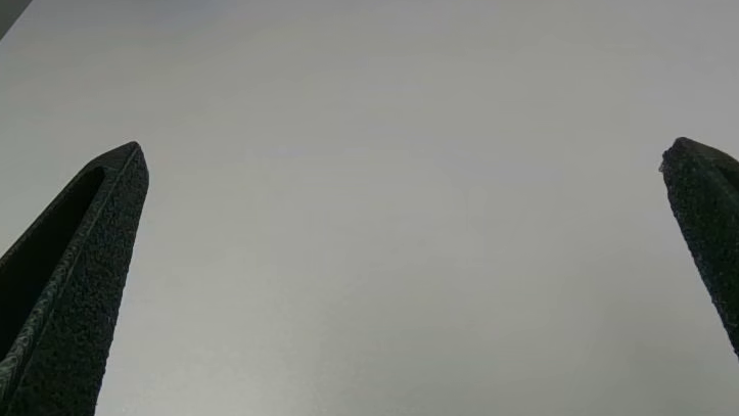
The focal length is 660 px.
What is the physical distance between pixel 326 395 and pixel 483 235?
0.314 feet

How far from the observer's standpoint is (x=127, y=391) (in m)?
0.250

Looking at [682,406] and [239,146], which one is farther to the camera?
[239,146]

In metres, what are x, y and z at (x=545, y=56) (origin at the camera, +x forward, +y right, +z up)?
(0.374, 0.100, 0.086)

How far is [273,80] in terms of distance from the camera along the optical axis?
39.2cm

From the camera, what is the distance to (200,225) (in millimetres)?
309

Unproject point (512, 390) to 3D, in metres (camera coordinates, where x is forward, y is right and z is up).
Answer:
(0.231, 0.049, -0.063)

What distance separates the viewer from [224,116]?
371 mm

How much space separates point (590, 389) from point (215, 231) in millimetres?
174

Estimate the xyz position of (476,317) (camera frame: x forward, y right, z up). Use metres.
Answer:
(0.255, 0.041, -0.042)

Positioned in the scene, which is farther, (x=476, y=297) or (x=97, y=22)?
(x=97, y=22)

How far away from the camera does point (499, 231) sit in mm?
284

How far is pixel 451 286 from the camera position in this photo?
0.267m

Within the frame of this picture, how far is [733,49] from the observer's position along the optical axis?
1.172 ft

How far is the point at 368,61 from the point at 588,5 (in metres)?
0.144

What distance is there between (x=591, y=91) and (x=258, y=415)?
0.768ft

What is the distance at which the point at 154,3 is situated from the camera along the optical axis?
19.43 inches

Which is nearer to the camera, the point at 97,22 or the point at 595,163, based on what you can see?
the point at 595,163

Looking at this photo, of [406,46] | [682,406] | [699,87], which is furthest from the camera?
[406,46]

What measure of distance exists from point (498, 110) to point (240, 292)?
163 millimetres

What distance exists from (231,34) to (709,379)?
13.70 inches

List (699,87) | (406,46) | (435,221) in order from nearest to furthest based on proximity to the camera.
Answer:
(435,221)
(699,87)
(406,46)

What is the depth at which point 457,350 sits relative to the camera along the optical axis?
0.245m
